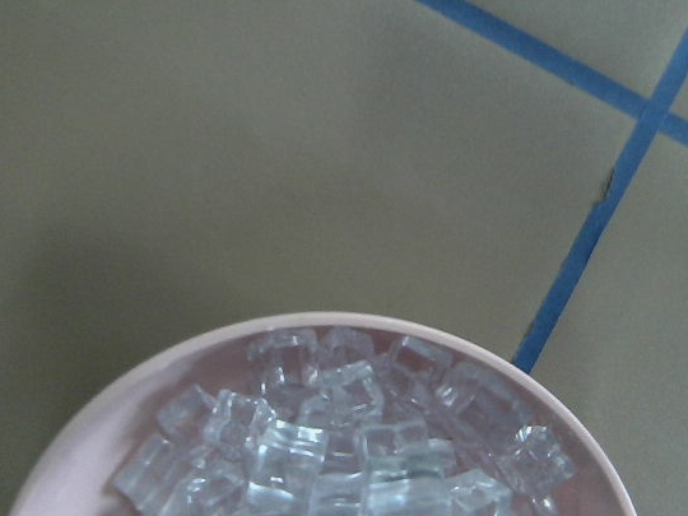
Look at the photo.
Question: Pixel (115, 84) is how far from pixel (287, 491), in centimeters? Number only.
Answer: 18.2

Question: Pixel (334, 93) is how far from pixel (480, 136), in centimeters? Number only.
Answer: 6.8

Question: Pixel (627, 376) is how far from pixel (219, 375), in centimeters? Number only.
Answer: 18.8

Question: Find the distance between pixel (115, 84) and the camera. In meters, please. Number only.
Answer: 0.256

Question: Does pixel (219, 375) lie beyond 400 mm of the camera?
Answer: No

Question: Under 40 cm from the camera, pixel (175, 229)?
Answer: Yes

